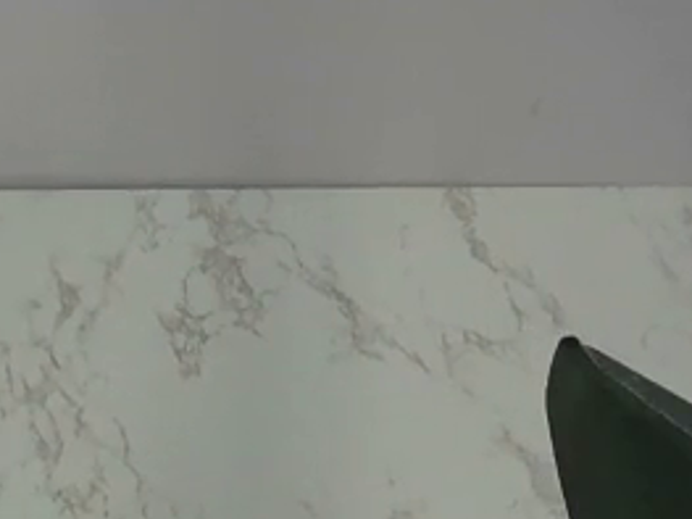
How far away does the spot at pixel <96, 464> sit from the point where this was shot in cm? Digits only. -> 58.8
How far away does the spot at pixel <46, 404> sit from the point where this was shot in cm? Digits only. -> 60.6
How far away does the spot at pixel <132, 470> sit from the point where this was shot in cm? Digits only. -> 58.7
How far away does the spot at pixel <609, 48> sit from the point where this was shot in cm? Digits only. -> 58.0
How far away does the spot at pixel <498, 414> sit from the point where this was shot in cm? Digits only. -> 61.0
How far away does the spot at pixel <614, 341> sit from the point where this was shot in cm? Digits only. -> 63.5
